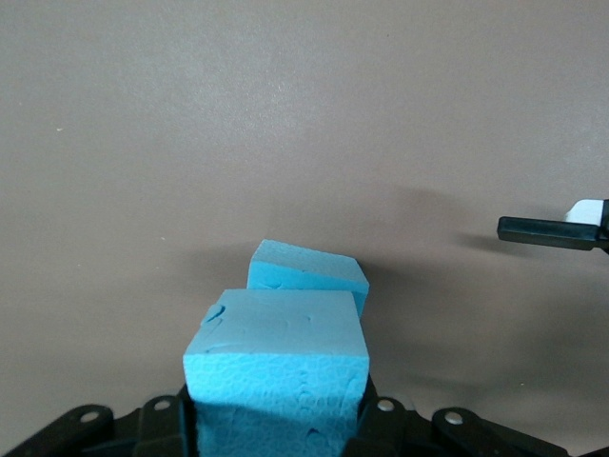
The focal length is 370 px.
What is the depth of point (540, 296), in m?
0.240
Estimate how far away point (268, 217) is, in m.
0.228
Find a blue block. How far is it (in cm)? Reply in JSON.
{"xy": [278, 362], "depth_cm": 11.8}
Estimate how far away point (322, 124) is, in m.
0.220
